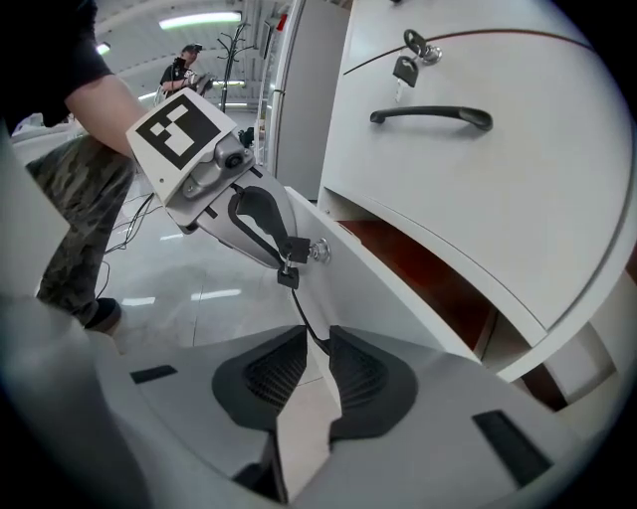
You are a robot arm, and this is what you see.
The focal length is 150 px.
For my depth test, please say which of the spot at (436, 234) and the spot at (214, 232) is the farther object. spot at (214, 232)
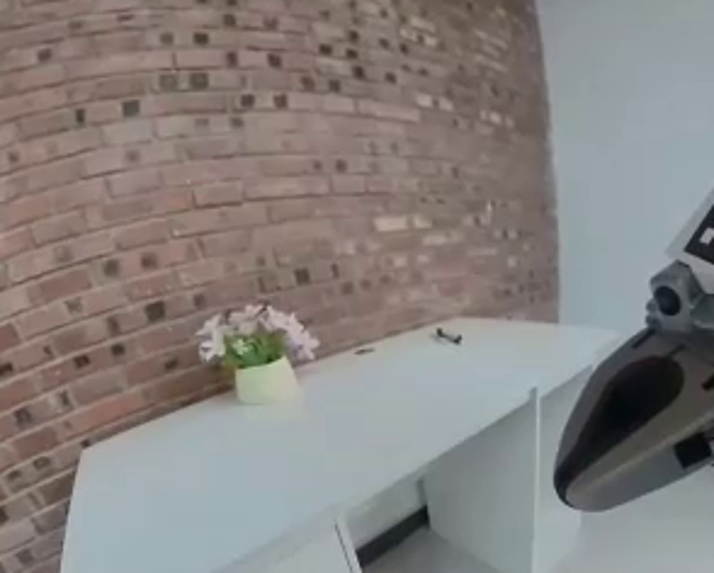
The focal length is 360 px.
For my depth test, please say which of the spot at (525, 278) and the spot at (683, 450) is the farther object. spot at (525, 278)
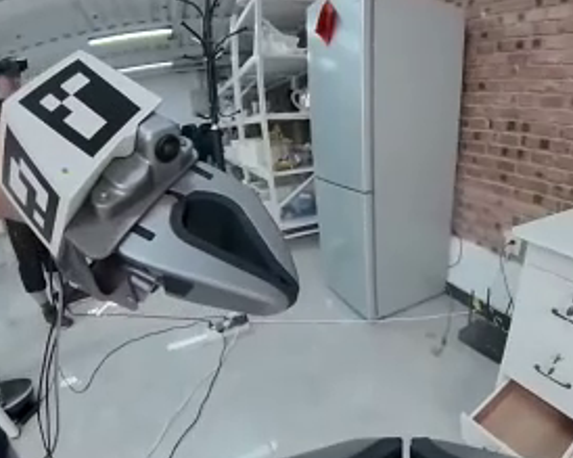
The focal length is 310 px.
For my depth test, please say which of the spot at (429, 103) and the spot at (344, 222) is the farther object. spot at (344, 222)
